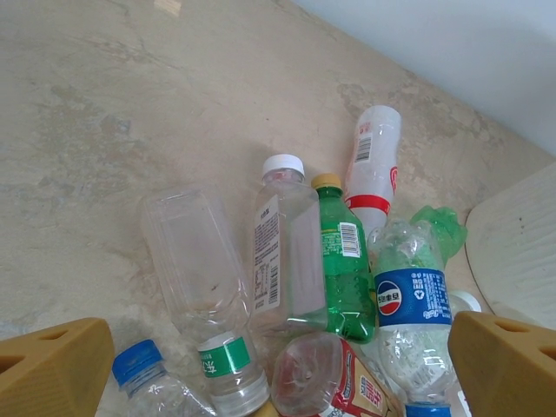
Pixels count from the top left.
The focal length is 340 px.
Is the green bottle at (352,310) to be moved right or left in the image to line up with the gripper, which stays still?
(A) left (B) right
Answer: A
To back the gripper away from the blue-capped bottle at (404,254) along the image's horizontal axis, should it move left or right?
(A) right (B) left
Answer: B
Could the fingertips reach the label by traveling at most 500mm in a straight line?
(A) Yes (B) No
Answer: A
